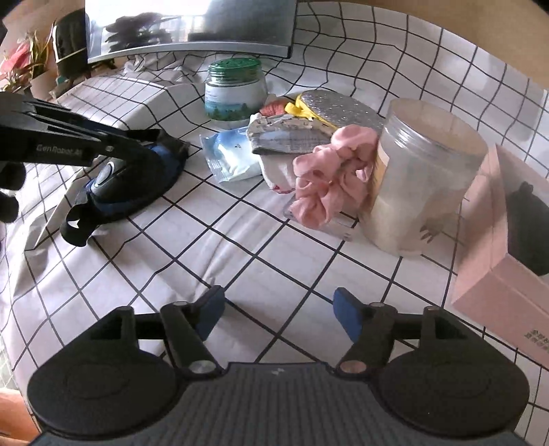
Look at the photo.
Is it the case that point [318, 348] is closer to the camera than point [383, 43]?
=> Yes
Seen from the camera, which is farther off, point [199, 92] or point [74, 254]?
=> Point [199, 92]
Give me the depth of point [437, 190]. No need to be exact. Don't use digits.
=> Thirteen centimetres
